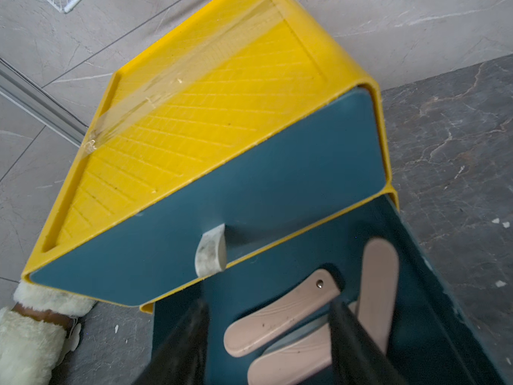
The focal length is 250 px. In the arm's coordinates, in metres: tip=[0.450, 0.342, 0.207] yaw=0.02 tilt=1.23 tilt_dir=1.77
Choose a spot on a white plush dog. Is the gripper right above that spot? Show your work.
White plush dog: pixel (9, 355)
Going straight down, the gripper lands at: (368, 367)
Error right in the picture ≈ -0.431 m
Error up in the picture ≈ 0.017 m
Picture right, in the arm's axes = (cos(yaw), sin(yaw)) = (cos(0.02), sin(0.02)) = (1.000, 0.020)
Picture up, in the arm's axes = (-sin(yaw), cos(yaw)) = (-0.020, 1.000)
Move = error right × picture right + error up × picture up = -0.431 × (1.000, 0.020) + 0.017 × (-0.020, 1.000) = (-0.431, 0.008) m
Goal = tip + move = (0.450, 0.342) + (-0.431, 0.008) = (0.019, 0.350) m
Distance to move = √((-0.431)² + 0.008²) = 0.431 m
Lined up (within 0.02 m)? 0.431 ≥ 0.02, so no
